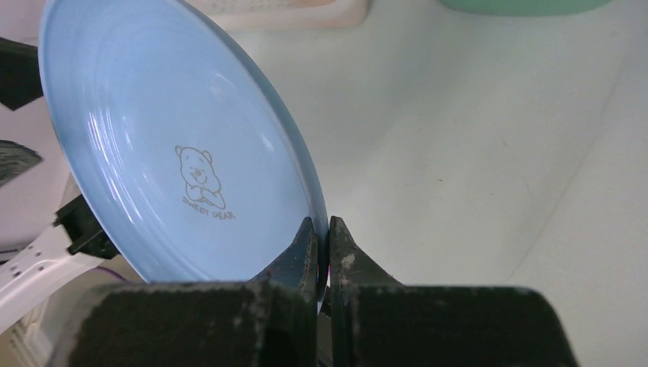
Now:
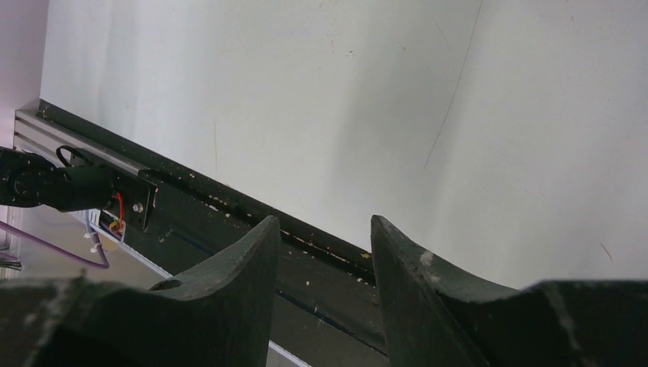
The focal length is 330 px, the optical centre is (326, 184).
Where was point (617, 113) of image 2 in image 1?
out of view
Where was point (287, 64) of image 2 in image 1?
[378, 170]
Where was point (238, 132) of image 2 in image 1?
hidden
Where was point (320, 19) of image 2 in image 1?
[418, 141]
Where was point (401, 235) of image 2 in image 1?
on the gripper
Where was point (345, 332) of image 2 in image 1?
out of view
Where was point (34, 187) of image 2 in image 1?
moved
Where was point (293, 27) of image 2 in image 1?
[390, 139]
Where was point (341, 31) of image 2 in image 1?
[437, 159]
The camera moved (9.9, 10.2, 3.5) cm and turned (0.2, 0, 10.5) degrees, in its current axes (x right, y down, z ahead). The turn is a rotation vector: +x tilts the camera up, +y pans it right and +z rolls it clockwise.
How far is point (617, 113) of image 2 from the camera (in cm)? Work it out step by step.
Same point in image 1: out of view, so can't triangulate
Estimated depth ≈ 23.4 cm
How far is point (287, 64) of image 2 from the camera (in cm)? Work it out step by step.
Same point in image 1: (378, 170)
Lens distortion: small
Without the rotation = (378, 170) rotated by (-0.2, 0, -10.5) degrees = (375, 162)
Shift in y = 162 − 64 = 98 px
Pixels from centre = 162 − 184 = -22 px
Depth = (focal length × move down − pixels from centre × move ahead) / shift = (330 × 10.2 − (-22) × 3.5) / 98 = (3366 − (-77)) / 98 = 3443 / 98 = 35.1 cm
